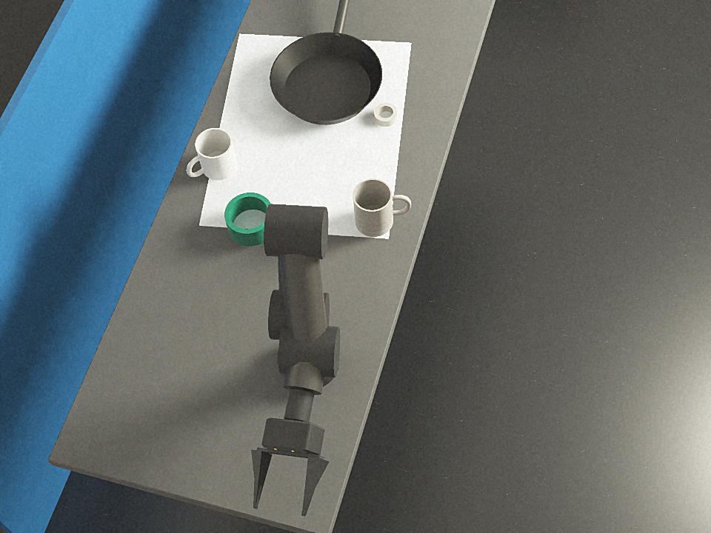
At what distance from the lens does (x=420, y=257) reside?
3256 mm

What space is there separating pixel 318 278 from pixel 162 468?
475 millimetres

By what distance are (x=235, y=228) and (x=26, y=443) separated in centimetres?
84.2

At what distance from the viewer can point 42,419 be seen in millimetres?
2752

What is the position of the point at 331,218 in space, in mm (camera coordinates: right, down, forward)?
(-48, -96, 2318)

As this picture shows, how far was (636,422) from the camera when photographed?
2.978m

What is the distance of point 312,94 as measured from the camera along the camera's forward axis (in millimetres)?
2472

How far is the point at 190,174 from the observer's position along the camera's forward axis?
7.681ft

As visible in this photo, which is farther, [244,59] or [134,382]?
[244,59]

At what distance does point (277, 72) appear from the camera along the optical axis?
2.473 m

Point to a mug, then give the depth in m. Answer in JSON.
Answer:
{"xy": [214, 155], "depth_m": 2.406}

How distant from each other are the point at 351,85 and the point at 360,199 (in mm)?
321

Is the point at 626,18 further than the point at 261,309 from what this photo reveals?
Yes

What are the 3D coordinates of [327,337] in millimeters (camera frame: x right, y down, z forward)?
(-46, 120, 1932)

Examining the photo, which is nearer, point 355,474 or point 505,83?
point 355,474

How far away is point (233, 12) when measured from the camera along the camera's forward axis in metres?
3.424

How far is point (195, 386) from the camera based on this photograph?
7.060ft

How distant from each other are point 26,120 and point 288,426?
35.74 inches
